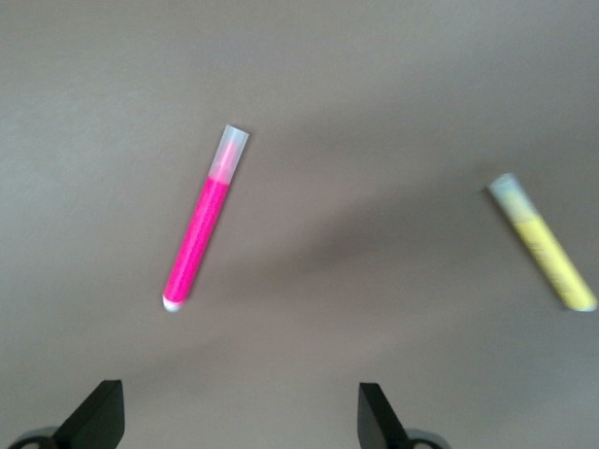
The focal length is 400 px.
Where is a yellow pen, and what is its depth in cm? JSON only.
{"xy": [544, 243], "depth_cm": 29.3}
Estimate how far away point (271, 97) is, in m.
0.26
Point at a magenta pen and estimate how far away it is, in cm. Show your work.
Location: (204, 219)
Edge pixels: (169, 311), (238, 129)
Size in the image = √((238 - 169)² + (311 - 129)²) = 195 px
Actual size ≈ 13.8 cm
Distance from the camera = focal length × actual size / size in the image = 400 × 13.8 / 195 = 28.3 cm
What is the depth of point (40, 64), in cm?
24.3
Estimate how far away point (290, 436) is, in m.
0.33
